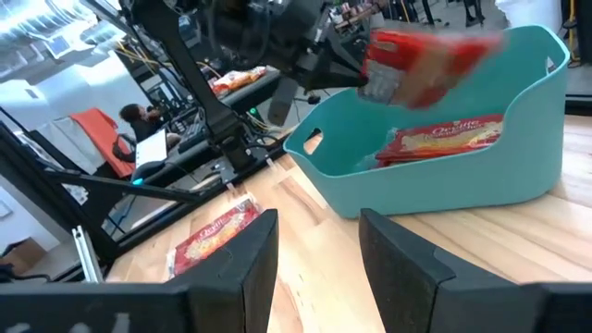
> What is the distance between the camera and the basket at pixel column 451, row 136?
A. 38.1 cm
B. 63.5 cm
A
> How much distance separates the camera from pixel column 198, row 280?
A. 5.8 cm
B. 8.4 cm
A
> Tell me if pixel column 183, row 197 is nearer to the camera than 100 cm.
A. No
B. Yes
B
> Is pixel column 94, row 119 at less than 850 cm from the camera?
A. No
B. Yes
B
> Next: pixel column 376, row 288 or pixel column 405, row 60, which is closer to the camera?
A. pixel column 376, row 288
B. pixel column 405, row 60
A
